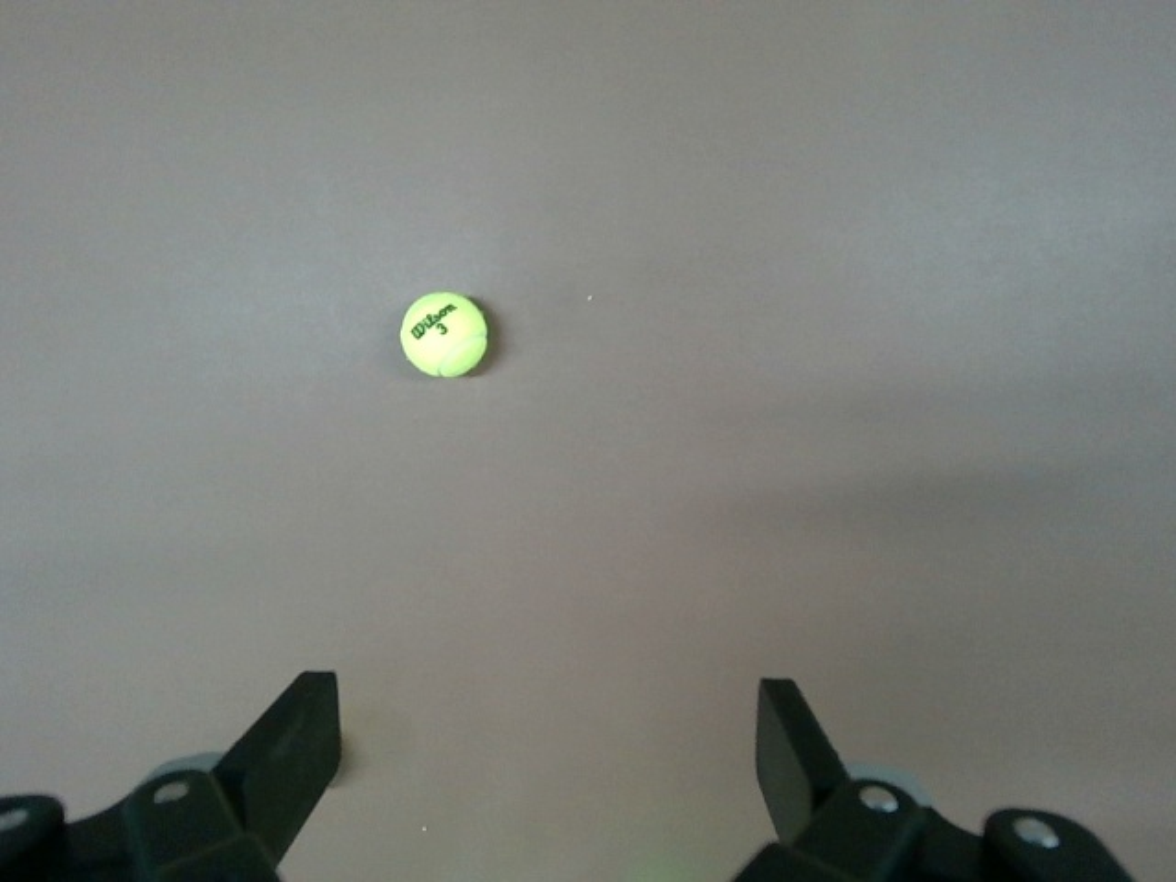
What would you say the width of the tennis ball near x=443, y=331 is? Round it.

3 inches.

